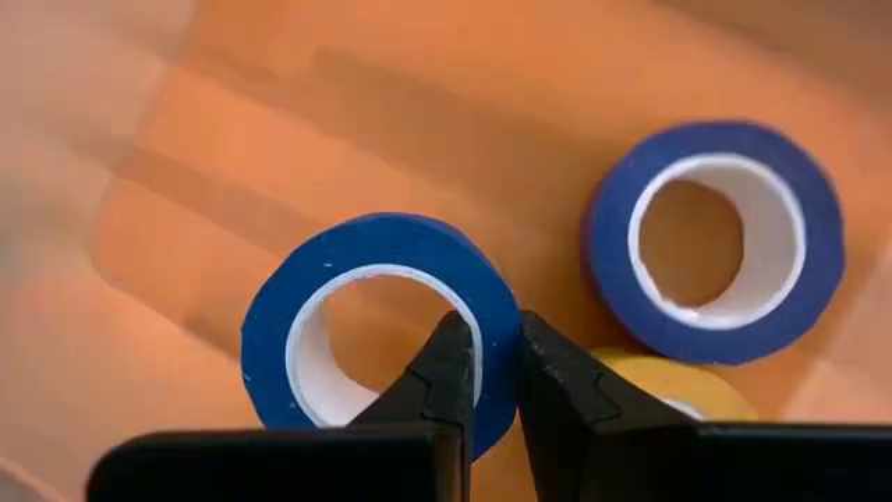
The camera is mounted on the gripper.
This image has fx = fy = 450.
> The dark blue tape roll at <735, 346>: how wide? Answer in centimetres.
6.0 cm
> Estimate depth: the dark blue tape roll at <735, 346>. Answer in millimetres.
111 mm
